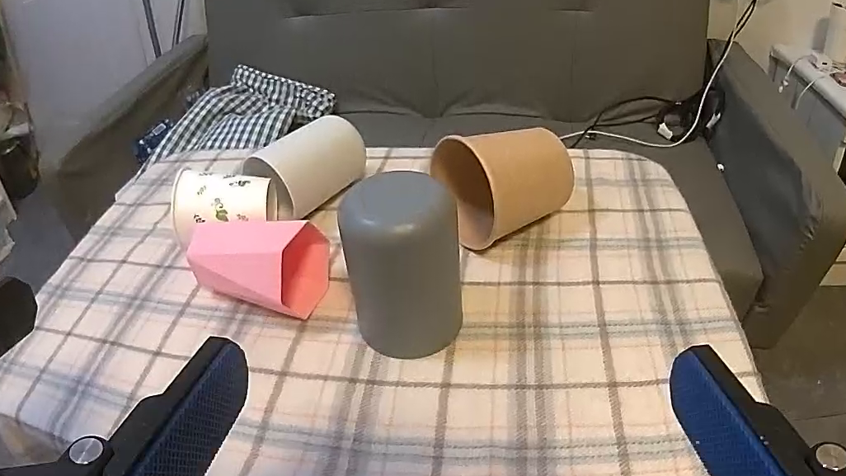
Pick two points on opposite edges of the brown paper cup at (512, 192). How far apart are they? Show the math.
Actual span ≈ 7.6 cm
Edges: (486, 134), (527, 226)
Apparent span = √((527 - 486)² + (226 - 134)²) = 101 px
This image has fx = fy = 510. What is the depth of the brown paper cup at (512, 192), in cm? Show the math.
Distance from the camera = focal length · actual span / apparent span = 510 · 7.6 / 101 = 38.4 cm
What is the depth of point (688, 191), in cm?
81.4
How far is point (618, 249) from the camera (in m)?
0.394
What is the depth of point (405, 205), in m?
0.276
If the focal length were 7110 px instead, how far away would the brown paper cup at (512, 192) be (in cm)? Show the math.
Distance from the camera = focal length · actual span / apparent span = 7110 · 7.6 / 101 = 535.0 cm
